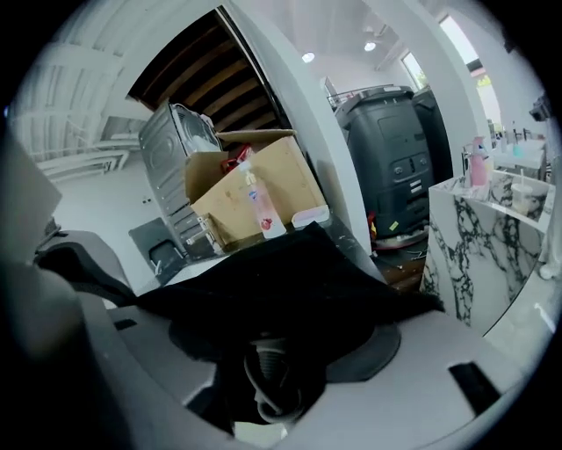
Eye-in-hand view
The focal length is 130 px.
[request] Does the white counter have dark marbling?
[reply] Yes, it does
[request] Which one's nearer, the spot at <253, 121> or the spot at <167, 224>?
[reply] Looks like the spot at <253, 121>.
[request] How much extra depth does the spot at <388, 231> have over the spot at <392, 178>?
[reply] Roughly 110 millimeters.
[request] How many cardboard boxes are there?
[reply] One
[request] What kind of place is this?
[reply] It is an indoor room with white walls and a white ceiling.
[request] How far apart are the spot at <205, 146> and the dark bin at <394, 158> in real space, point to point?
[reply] It comes to 1330 millimeters.
